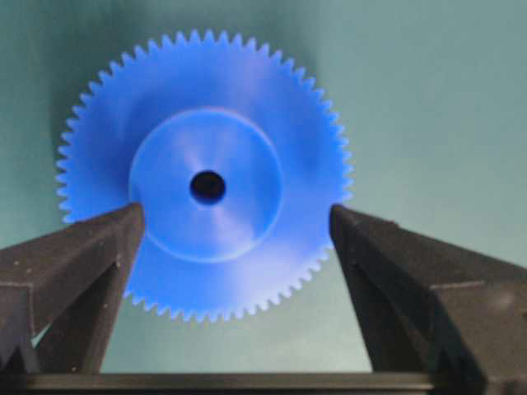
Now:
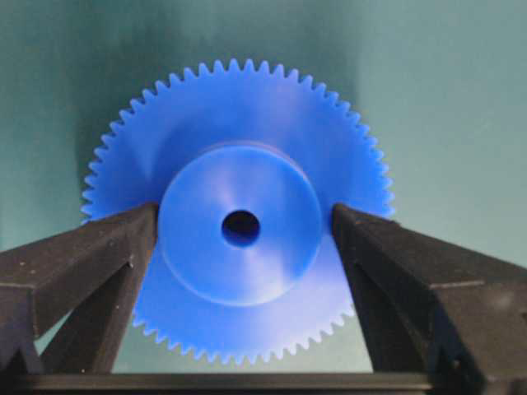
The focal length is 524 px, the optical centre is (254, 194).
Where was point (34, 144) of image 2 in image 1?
[11, 119]
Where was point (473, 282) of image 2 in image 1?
on the gripper
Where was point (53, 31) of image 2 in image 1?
[24, 13]
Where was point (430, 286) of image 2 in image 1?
on the gripper
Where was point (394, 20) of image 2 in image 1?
out of view
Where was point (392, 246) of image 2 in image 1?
on the gripper
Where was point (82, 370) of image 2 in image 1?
on the gripper
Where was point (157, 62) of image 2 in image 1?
[122, 39]
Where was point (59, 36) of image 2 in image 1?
[30, 17]
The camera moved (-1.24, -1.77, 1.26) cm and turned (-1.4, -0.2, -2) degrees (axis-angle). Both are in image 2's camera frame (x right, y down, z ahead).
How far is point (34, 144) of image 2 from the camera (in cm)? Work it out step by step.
In image 1: (11, 119)
Lens distortion: small
Without the rotation = (11, 119) rotated by (1.4, 0.2, 2) degrees = (15, 98)
Shift in y = 98 - 144 = -46 px
Pixels from centre = 98 - 194 = -96 px
Depth = (focal length * move down - pixels from centre * move ahead) / shift = (524 * (-1.77) - (-96) * 1.26) / (-46) = (-927.48 - (-120.96)) / (-46) = -806.52 / (-46) = 17.5 cm
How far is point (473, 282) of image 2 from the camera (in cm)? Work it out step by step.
In image 1: it moves with the camera, so can't triangulate
Depth ≈ 9.5 cm
